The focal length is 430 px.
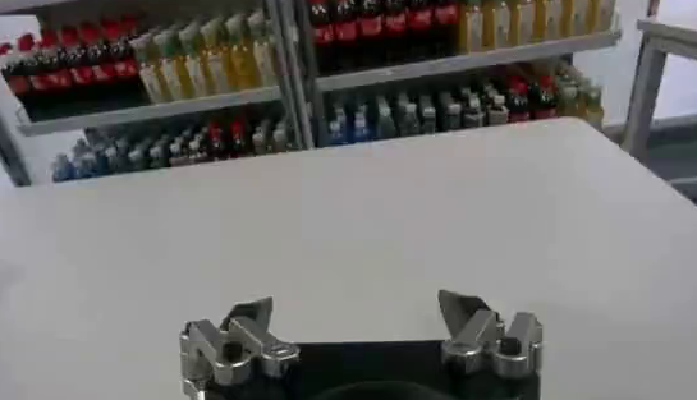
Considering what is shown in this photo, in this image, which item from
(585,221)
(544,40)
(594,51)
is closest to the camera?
(585,221)

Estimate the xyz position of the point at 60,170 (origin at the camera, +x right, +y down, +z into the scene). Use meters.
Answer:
(-0.997, -0.101, 1.456)

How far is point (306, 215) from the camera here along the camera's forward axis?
1.569ft

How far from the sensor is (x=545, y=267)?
349 millimetres

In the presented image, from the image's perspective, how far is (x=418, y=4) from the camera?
48.05 inches

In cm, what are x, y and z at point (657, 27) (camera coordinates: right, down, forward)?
(73.3, -40.8, 101.1)

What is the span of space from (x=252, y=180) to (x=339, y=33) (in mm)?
817

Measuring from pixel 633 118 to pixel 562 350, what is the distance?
1.127m

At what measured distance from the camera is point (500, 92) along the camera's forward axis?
4.522 feet

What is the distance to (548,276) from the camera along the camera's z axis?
0.339 m

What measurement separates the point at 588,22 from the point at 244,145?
1088 millimetres

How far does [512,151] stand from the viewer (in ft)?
1.783

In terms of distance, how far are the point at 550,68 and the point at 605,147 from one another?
1054mm

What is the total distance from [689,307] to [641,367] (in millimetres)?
73

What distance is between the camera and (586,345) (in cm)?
27.7

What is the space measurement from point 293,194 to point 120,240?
20.8 centimetres

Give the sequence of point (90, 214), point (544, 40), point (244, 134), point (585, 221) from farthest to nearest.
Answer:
point (244, 134)
point (544, 40)
point (90, 214)
point (585, 221)

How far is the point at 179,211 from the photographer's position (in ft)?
1.748

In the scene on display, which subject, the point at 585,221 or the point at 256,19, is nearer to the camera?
the point at 585,221

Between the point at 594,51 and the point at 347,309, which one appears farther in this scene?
the point at 594,51

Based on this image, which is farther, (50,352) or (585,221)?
(585,221)

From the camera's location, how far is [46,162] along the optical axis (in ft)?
6.926

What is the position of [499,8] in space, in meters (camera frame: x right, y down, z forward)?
(0.421, -0.535, 1.199)
